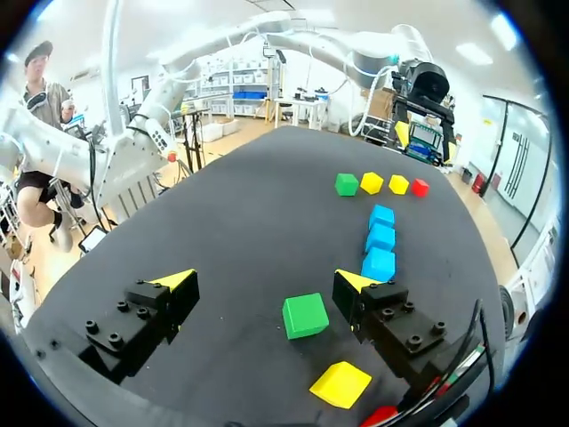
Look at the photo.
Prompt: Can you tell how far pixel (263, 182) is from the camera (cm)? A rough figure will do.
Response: 34 centimeters.

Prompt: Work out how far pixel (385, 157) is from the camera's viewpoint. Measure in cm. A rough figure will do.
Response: 51 centimeters.

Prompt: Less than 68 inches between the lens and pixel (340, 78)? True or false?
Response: False.

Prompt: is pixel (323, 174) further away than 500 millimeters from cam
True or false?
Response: False.

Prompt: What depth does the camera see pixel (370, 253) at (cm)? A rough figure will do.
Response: 18 centimeters.

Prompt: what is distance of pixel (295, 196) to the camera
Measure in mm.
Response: 306 millimeters.

